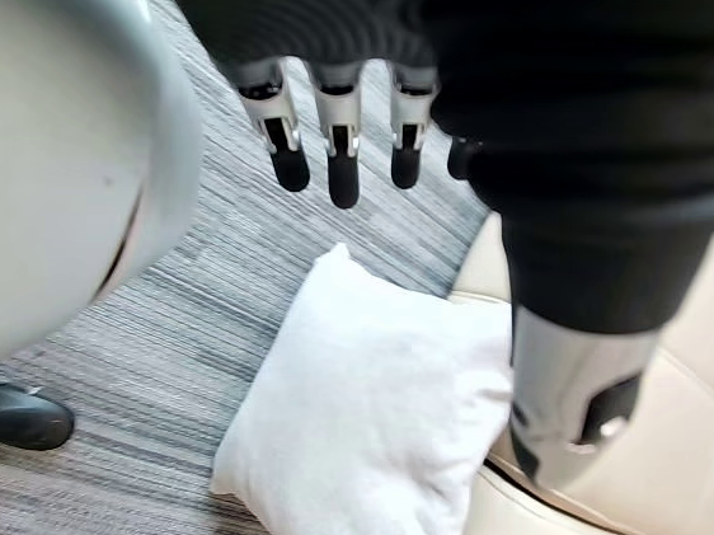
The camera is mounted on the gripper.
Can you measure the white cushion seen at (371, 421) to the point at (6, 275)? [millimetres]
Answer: ~335mm
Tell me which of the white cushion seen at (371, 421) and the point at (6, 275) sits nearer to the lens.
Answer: It looks like the point at (6, 275) is nearer.
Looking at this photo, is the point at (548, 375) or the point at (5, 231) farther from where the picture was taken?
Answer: The point at (5, 231).
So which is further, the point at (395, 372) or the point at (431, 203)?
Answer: It's the point at (431, 203).
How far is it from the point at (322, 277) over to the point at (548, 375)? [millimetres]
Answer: 515mm
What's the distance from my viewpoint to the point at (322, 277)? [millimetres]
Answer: About 575mm from the camera.
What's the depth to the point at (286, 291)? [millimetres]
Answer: 615mm from the camera.
